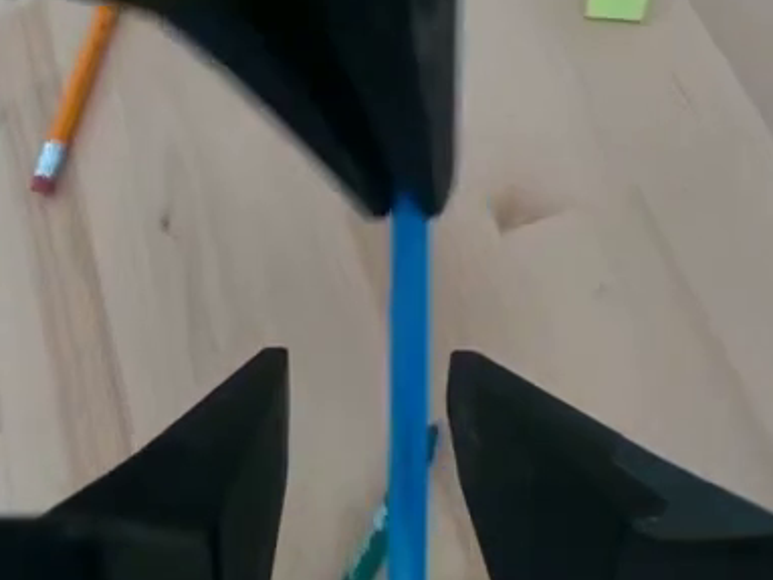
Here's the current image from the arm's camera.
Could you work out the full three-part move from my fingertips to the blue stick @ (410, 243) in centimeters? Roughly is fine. Right: 1 cm, then up: 1 cm, then forward: 3 cm
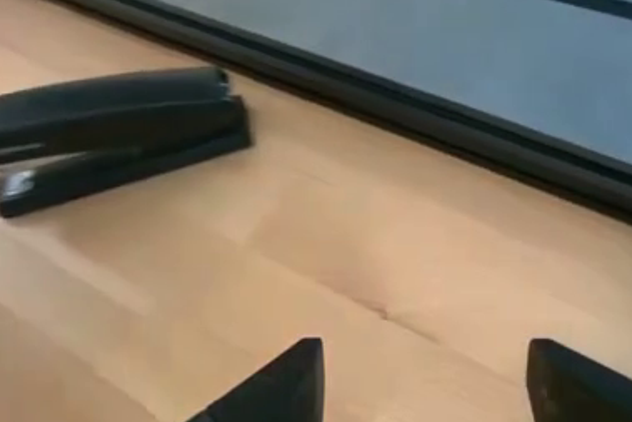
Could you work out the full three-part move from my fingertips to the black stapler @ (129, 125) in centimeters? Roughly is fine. Left: 15 cm, then up: 3 cm, then forward: 20 cm
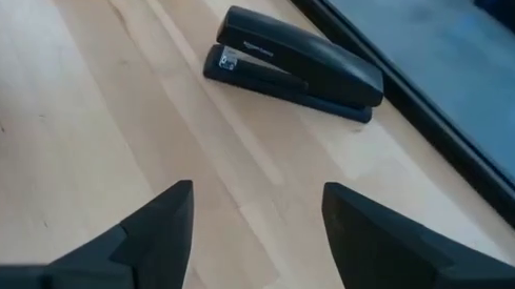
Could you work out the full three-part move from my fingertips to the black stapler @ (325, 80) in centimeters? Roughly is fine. Right: 7 cm, then up: 1 cm, then forward: 19 cm
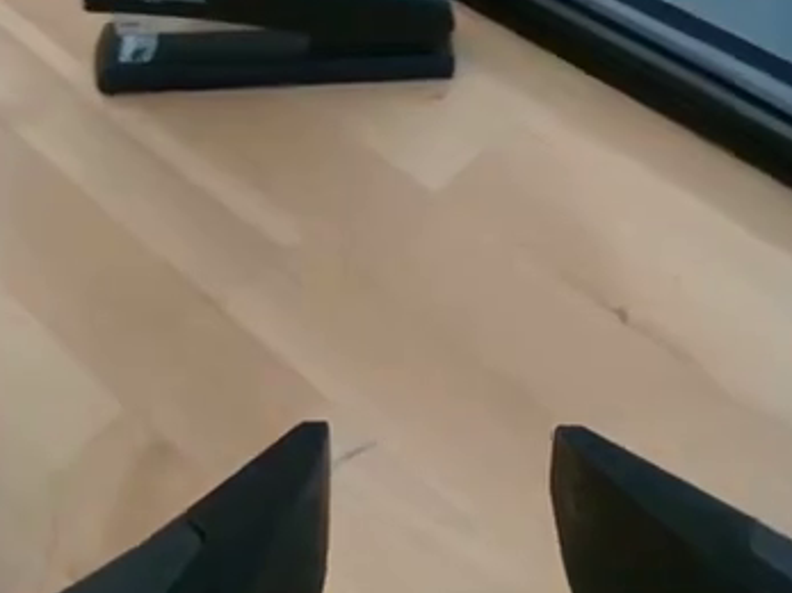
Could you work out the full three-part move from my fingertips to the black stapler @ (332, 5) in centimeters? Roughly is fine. Left: 3 cm, then up: 8 cm, then forward: 23 cm
